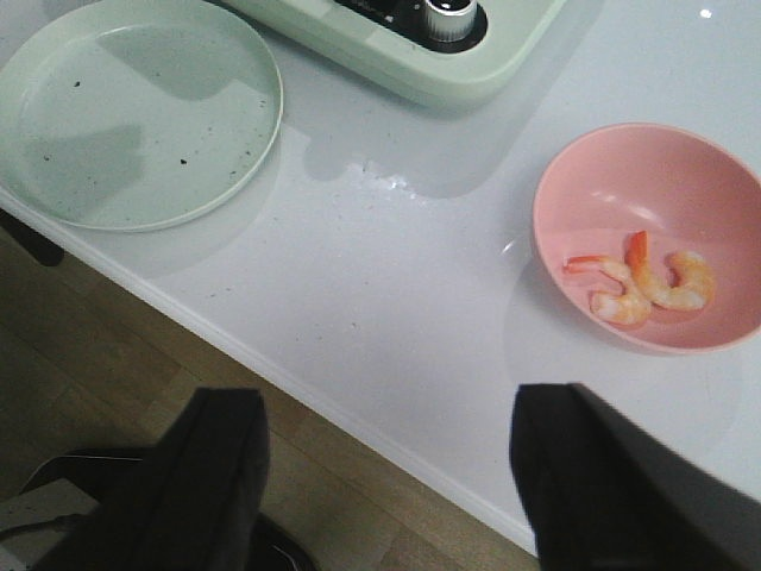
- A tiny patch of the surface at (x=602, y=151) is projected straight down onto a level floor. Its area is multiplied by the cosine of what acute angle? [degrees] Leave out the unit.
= 61
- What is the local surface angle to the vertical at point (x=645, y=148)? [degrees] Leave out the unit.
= 26
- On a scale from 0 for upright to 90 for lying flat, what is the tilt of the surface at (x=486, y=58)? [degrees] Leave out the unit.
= 86
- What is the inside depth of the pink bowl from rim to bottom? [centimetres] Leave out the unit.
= 5
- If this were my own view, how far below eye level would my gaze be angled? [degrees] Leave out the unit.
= 68
